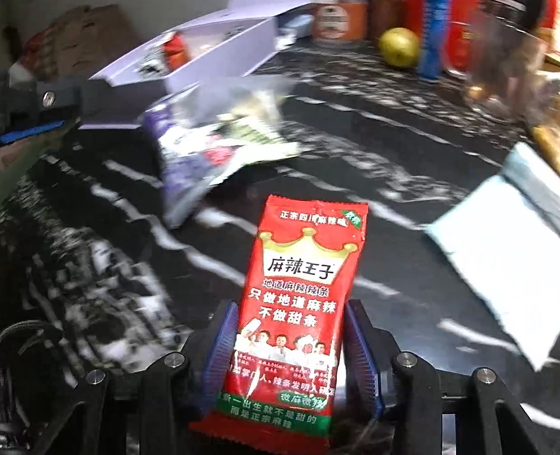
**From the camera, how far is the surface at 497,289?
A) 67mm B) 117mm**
B

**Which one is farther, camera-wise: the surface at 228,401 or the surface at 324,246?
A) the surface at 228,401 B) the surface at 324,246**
B

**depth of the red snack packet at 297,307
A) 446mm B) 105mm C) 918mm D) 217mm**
B

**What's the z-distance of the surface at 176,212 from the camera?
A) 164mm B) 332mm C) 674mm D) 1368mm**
A

